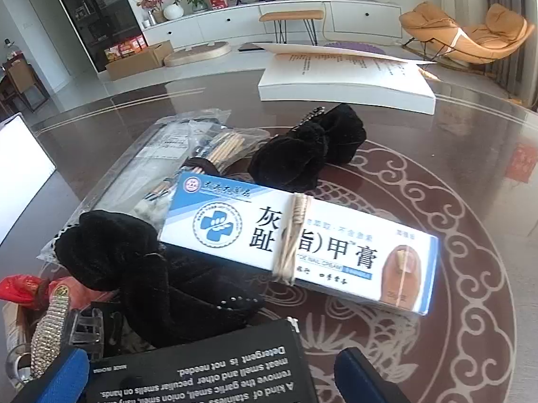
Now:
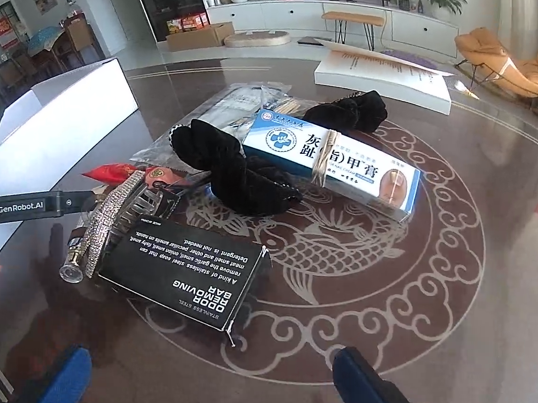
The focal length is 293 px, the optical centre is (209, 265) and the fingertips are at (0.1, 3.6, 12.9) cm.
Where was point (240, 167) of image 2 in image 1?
[157, 288]
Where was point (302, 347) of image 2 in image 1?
out of view
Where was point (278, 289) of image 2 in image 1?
out of view
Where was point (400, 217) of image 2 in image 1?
[410, 314]
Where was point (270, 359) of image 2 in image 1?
out of view
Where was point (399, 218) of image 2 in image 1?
[408, 314]
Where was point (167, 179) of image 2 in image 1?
[75, 300]
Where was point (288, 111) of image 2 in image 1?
[228, 153]
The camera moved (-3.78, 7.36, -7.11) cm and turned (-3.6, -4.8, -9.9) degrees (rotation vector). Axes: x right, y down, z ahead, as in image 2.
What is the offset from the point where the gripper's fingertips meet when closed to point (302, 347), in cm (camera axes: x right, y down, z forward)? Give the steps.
In image 1: out of view, so can't triangulate
Estimated depth ≈ 16.8 cm
Right of the camera ≈ 5.7 cm
Down from the camera ≈ 5.0 cm
From the fingertips = (right, down, depth) - fingertips = (5.7, 5.0, 16.8) - (0.1, 3.6, 12.9) = (5.6, 1.4, 3.9) cm
If I closed now, would that point be between the fingertips? no
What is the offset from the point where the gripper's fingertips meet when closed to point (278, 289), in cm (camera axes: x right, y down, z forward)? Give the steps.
In image 1: out of view, so can't triangulate
Estimated depth ≈ 19.4 cm
Right of the camera = (x - centre x) × depth / focal length = (278 - 209) × 19.4 / 293 = 4.6 cm
Down from the camera = (y - centre y) × depth / focal length = (289 - 265) × 19.4 / 293 = 1.6 cm
From the fingertips = (right, down, depth) - fingertips = (4.6, 1.6, 19.4) - (0.1, 3.6, 12.9) = (4.5, -2.0, 6.5) cm
If I closed now, would that point be between the fingertips? no
